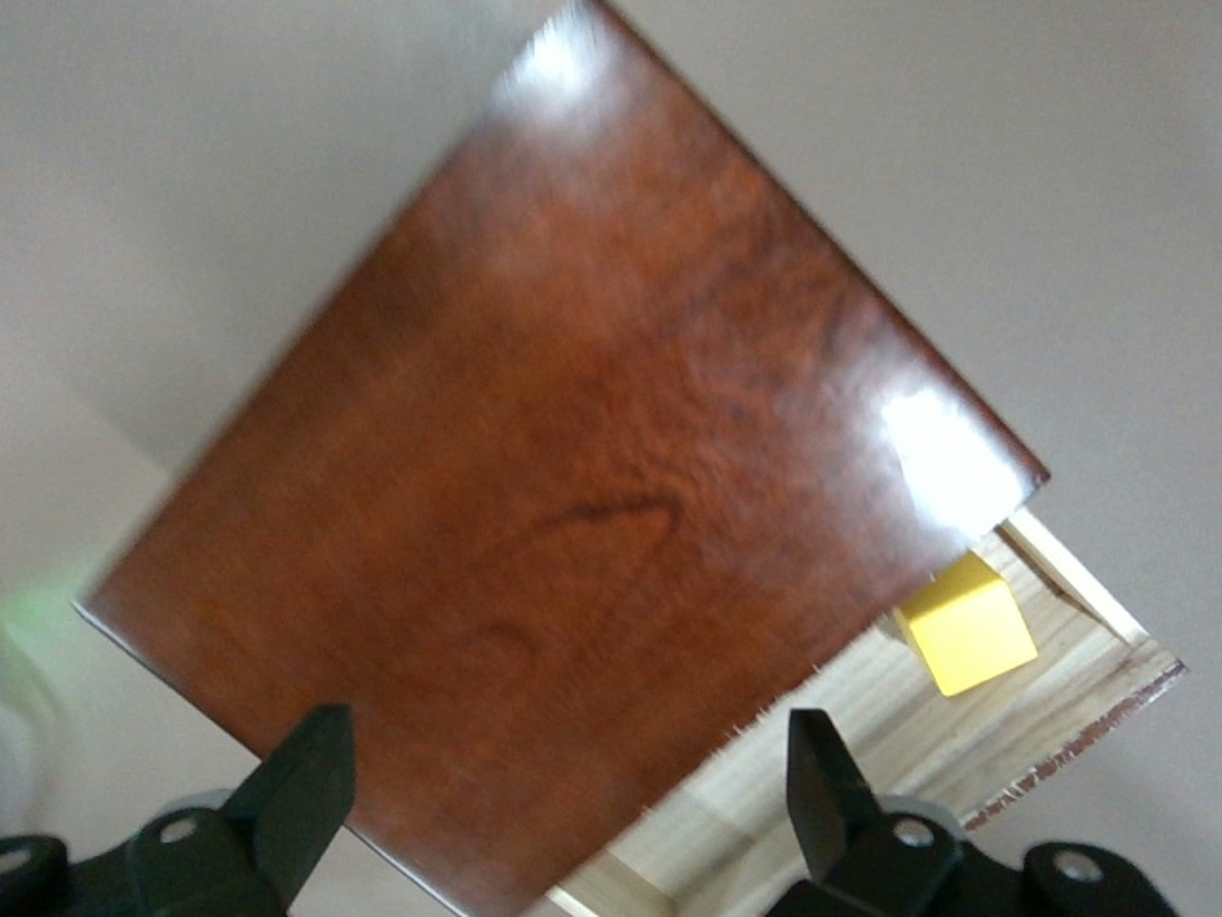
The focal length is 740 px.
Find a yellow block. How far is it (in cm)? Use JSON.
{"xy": [969, 623], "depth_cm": 35.4}
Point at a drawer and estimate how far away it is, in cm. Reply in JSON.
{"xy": [1077, 673], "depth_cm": 36.7}
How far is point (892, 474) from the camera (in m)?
0.298
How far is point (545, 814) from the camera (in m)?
0.348
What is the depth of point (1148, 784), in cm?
56.3
